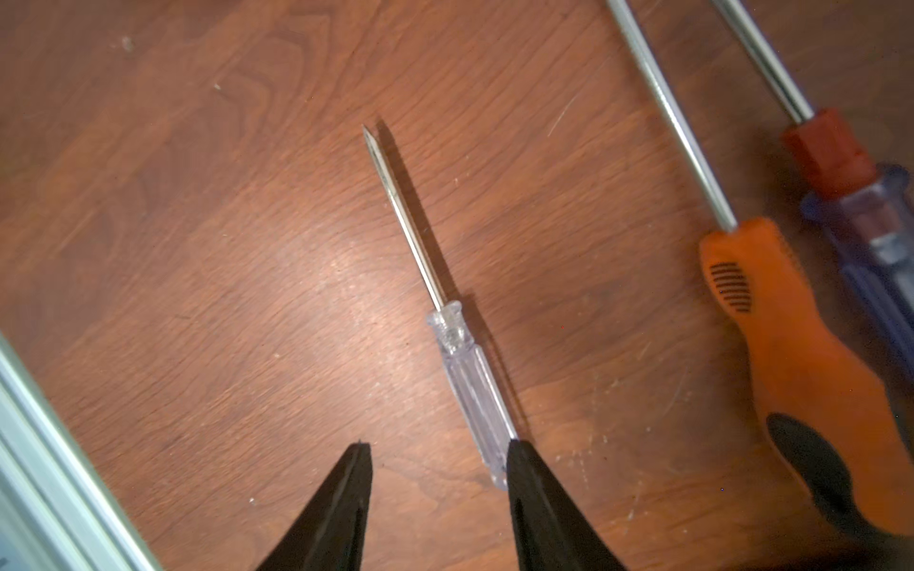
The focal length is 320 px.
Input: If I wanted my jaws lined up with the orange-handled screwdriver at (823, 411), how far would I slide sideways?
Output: 106 mm right
